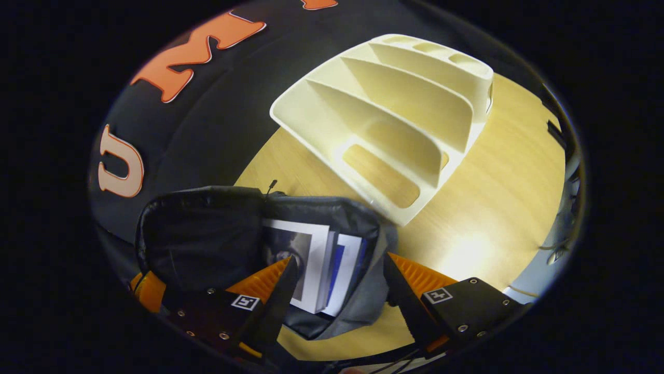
How much is the distance from the point at (461, 136) to the point at (393, 260) in centimeters? No need to be exact.
22 cm.
how far is it the point at (223, 135) to the point at (272, 309)
In centimeters, please. No need to be exact.
55 cm.
Estimate depth: the point at (458, 203). In centimeters, please. No need to be exact.
20 cm.
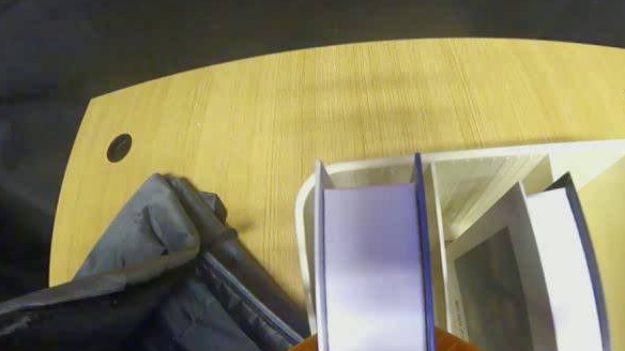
How much is the distance from the point at (607, 63) to the point at (287, 101) in centimeters? No need to be exact.
54 cm.
how far is it the point at (334, 142) to the point at (125, 200)
In centimeters, please. No need to be exact.
33 cm.
Estimate depth: the point at (334, 142). In centimeters, please. No need to be exact.
43 cm.
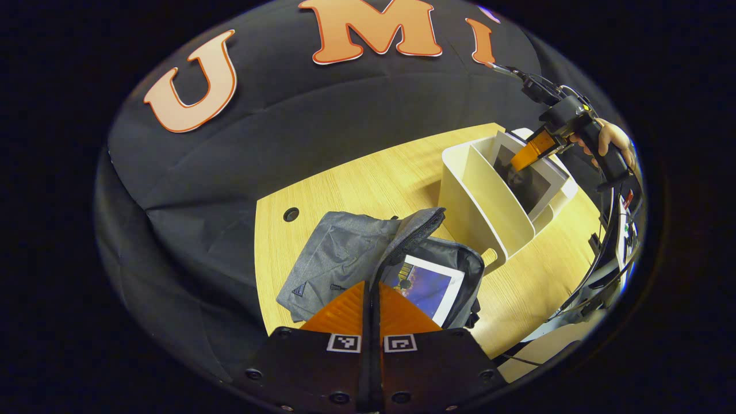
How much is the distance from the point at (497, 215) to the point at (417, 327) in centimeters? No need to be exact.
37 cm.
how far is it the point at (413, 129) to the point at (257, 194)
In centimeters, please. No need to be exact.
60 cm.
Estimate depth: the point at (257, 194). In centimeters, please. No need to be exact.
55 cm.
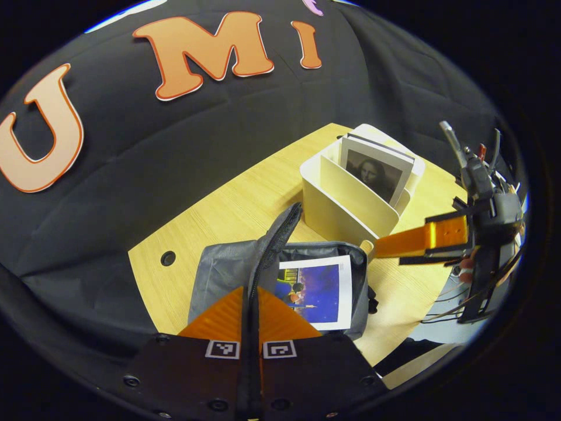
How much is the distance from the point at (138, 324) to the point at (146, 102) in centimeters? No need to be exact.
81 cm.
how far is it the point at (189, 92) to the point at (196, 211)
In centimeters, please. No need to be exact.
42 cm.
Estimate depth: the point at (152, 238). In centimeters, please. No need to be exact.
50 cm.
